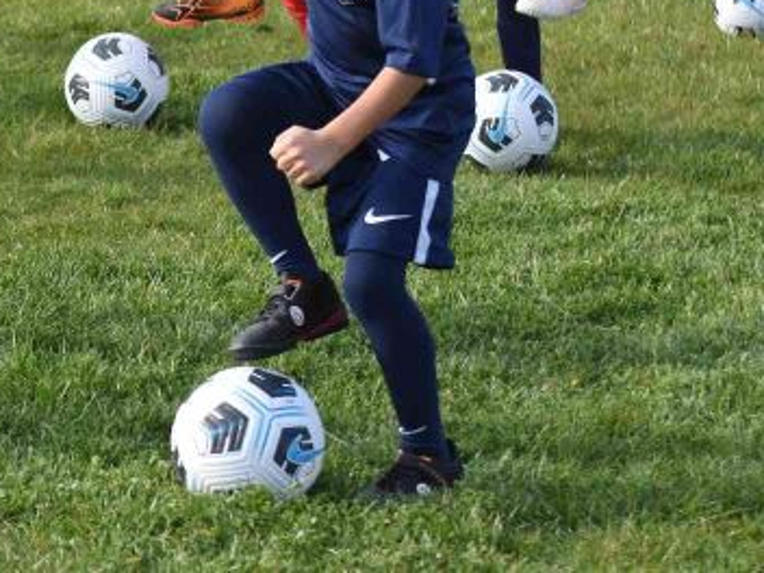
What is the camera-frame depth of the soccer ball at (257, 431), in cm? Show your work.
Opposite edges: (169, 436), (326, 435)
Actual size parallel to the image plane ≈ 29.4 cm
Size in pixels = √((326 - 169)² + (436 - 435)²) = 157 px
Focal length ≈ 4750 px
Distance = focal length · actual size / size in pixels = 4750 · 29.4 / 157 = 889.5 cm
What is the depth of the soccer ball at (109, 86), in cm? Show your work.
Opposite edges: (62, 80), (169, 80)
Actual size parallel to the image plane ≈ 32.5 cm
Size in pixels = 169 - 62 = 107 px
Distance = focal length · actual size / size in pixels = 4750 · 32.5 / 107 = 1442.8 cm
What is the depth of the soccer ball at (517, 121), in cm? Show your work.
Opposite edges: (508, 69), (508, 173)
Actual size parallel to the image plane ≈ 29.7 cm
Size in pixels = 173 - 69 = 104 px
Distance = focal length · actual size / size in pixels = 4750 · 29.7 / 104 = 1356.5 cm
